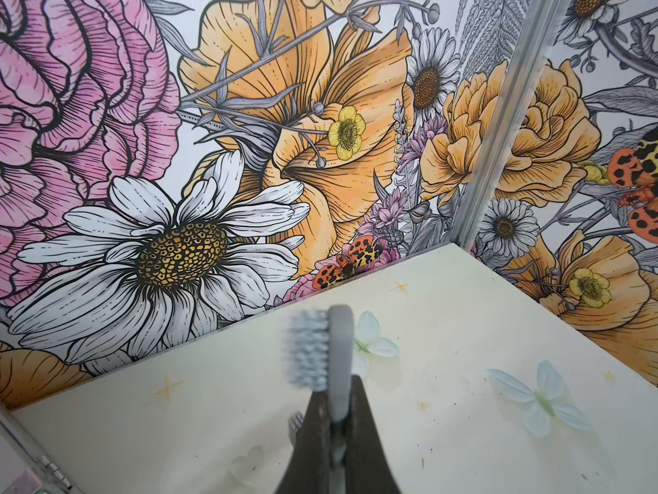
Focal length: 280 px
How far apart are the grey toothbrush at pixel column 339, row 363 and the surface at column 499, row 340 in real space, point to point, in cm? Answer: 45.5
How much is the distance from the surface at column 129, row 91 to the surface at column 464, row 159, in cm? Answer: 53.2
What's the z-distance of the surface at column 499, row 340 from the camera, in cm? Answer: 42.7
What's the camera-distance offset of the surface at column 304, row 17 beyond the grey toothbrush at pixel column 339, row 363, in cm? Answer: 20.6
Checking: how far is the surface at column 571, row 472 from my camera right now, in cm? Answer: 29.7
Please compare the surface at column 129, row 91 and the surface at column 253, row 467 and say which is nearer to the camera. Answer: surface at column 129, row 91
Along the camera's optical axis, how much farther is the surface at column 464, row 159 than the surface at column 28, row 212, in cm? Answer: 28.4
